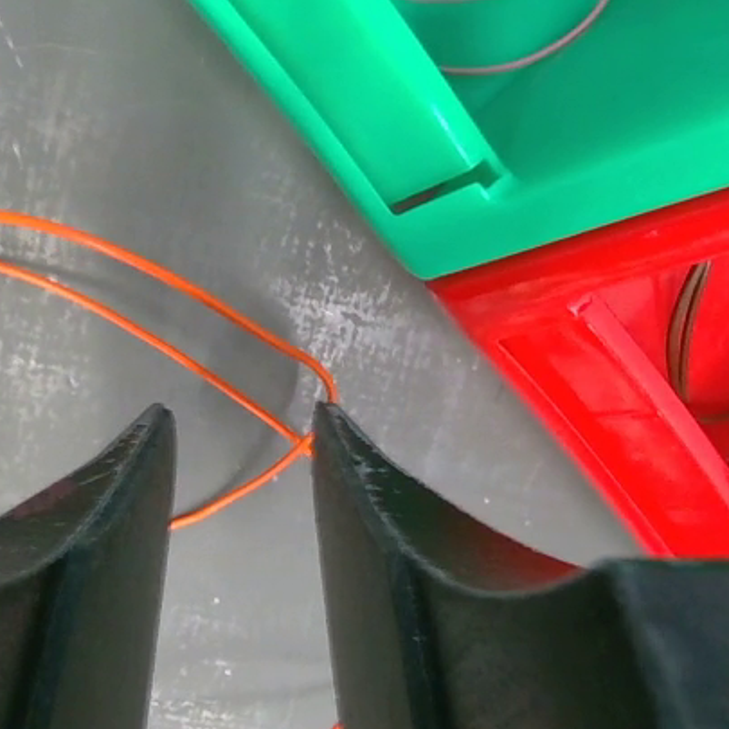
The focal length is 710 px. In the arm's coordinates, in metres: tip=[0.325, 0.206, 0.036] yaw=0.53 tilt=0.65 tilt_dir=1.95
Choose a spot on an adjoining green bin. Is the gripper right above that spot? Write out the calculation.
Adjoining green bin: at (699, 90)
Where the gripper would land: (233, 386)
Error right in the image ≈ 0.057 m
Error up in the image ≈ 0.063 m
Image right, in the arm's axes = (cos(yaw), sin(yaw)) = (cos(0.53), sin(0.53)) = (0.863, 0.506)
Image up, in the arm's axes = (-sin(yaw), cos(yaw)) = (-0.506, 0.863)
Move = error right × image right + error up × image up = 0.057 × (0.863, 0.506) + 0.063 × (-0.506, 0.863) = (0.017, 0.083) m
Target = tip + move = (0.325, 0.206) + (0.017, 0.083) = (0.342, 0.289) m
Length of the move = √(0.017² + 0.083²) = 0.085 m
Lined up (within 0.02 m)? 0.085 ≥ 0.02, so no
